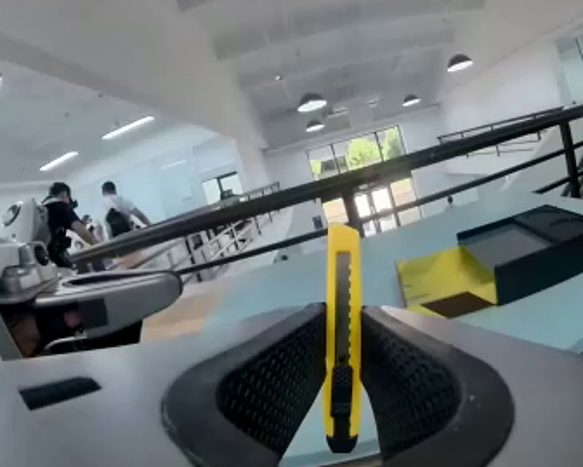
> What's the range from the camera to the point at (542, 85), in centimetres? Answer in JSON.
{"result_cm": 294}
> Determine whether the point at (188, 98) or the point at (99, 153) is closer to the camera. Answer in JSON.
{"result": "point at (188, 98)"}
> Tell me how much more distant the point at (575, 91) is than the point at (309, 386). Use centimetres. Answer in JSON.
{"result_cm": 238}
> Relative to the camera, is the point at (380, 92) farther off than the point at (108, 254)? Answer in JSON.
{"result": true}
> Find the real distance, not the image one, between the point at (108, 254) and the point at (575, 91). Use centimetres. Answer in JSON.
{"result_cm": 643}
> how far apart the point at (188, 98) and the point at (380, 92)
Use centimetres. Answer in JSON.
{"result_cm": 438}
